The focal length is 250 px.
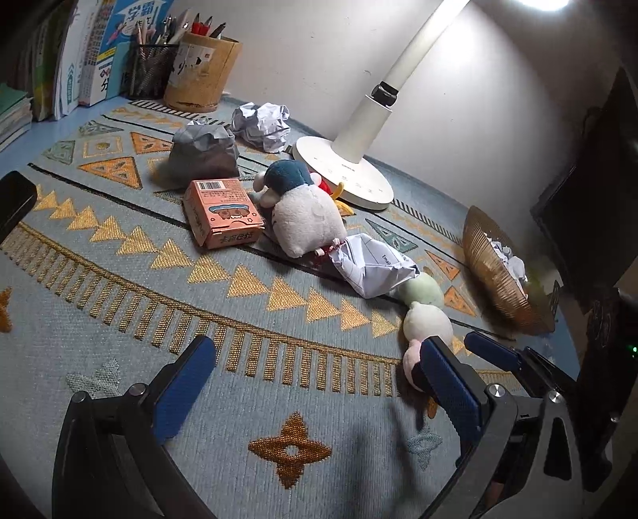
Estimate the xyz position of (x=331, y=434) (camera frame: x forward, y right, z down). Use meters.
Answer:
(0.115, 0.008, 0.094)

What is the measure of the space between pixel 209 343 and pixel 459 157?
0.496m

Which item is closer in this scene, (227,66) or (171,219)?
(171,219)

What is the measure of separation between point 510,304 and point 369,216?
0.224 m

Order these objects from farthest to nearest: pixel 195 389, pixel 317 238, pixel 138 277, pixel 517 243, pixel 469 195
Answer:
pixel 517 243 → pixel 469 195 → pixel 317 238 → pixel 138 277 → pixel 195 389

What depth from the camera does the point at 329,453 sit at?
106mm

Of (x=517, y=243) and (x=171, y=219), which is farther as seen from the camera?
(x=517, y=243)

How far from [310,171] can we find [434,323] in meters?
0.209

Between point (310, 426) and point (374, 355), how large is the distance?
2.80 inches

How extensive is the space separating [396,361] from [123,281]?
0.633 feet

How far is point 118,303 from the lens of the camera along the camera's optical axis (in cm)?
10.2

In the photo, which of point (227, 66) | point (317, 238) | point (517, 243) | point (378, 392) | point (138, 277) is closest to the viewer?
point (138, 277)

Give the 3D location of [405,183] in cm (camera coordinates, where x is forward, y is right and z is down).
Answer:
(42.8, 17.0, -15.9)

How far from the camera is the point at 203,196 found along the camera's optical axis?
0.153m

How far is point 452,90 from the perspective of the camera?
0.953 ft

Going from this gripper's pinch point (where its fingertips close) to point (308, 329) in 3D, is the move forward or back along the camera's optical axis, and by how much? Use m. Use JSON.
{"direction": "forward", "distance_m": 0.024}

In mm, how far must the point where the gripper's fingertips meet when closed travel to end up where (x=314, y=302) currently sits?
41

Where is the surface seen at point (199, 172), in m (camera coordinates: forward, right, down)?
(0.163, -0.089, -0.072)

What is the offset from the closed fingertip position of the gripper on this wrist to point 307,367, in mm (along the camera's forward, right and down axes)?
(6, -5, 25)

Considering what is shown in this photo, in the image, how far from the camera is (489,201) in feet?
1.439

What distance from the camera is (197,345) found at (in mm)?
94

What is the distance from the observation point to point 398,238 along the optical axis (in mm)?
291

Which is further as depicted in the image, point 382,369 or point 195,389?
point 382,369

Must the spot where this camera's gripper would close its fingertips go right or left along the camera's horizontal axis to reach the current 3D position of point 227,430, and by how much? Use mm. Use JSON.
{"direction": "left", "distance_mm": 43}

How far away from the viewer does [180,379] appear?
7.5 cm

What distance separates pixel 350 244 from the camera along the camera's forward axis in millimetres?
193

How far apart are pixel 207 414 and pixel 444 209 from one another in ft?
1.679
